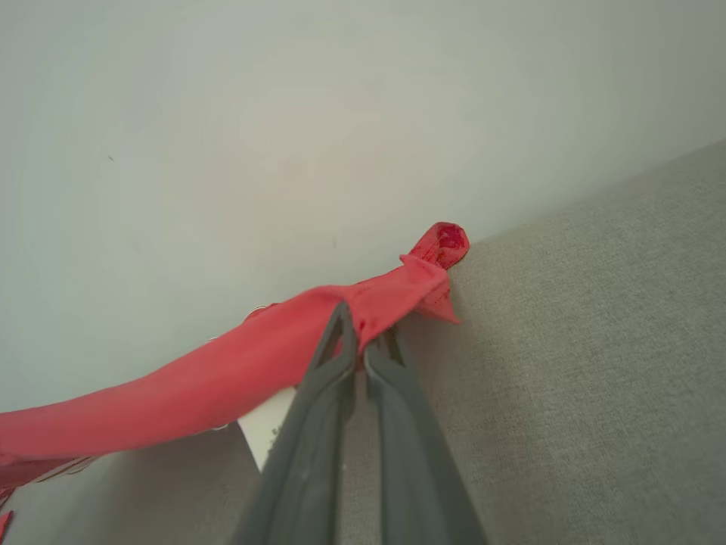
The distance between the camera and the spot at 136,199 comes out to 526 millimeters.
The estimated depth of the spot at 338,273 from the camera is 541 millimeters.
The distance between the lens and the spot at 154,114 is 464 millimeters.
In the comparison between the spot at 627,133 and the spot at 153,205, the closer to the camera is the spot at 627,133.
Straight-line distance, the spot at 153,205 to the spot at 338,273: 271 millimeters.
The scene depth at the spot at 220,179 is 494 millimeters.
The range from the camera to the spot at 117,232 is 558 millimeters.
